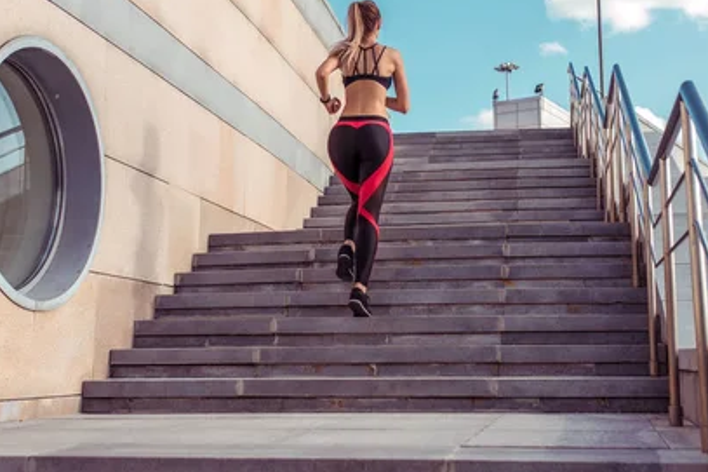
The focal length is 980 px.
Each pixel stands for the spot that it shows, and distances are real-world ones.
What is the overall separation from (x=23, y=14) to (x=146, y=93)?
5.30ft

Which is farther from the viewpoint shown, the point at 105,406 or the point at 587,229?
the point at 587,229

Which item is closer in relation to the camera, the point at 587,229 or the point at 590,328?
the point at 590,328

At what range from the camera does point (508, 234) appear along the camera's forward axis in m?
7.49

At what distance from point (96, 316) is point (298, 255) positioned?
182 centimetres

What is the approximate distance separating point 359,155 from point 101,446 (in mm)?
3027

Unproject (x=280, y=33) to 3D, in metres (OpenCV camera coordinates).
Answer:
(-0.77, -2.12, 10.30)

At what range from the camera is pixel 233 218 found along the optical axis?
884 cm

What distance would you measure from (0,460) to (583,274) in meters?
4.20

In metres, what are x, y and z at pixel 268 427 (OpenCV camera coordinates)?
(-0.39, 0.88, 4.57)

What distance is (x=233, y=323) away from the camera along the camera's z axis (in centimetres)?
644

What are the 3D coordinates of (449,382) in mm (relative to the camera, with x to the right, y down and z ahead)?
(522, 796, 5373)

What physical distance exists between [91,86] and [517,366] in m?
3.09

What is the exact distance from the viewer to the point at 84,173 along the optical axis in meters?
6.19

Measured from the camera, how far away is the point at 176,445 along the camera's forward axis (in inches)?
150

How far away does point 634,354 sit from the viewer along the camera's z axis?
5487 millimetres

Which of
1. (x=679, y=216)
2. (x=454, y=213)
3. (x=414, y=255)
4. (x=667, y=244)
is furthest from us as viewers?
(x=454, y=213)

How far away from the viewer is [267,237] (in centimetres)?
809

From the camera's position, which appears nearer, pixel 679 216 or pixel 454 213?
pixel 679 216

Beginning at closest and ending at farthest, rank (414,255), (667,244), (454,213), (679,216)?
(667,244)
(679,216)
(414,255)
(454,213)

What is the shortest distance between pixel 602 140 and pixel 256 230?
3.23 metres

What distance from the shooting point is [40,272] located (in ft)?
19.4

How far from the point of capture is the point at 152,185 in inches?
277
